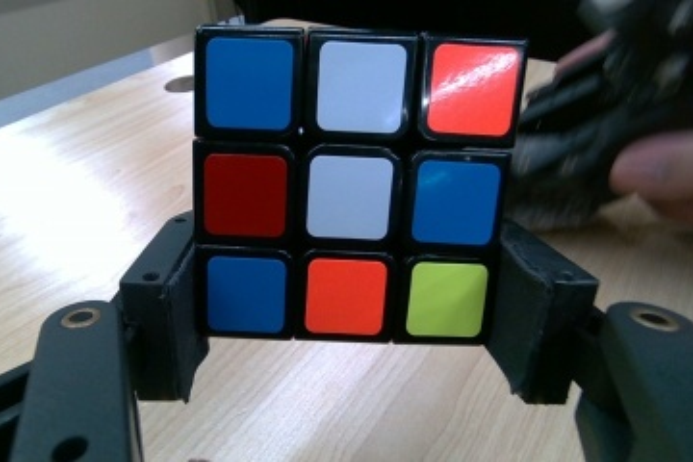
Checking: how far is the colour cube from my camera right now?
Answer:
7.9 cm
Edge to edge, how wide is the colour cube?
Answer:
6.0 cm
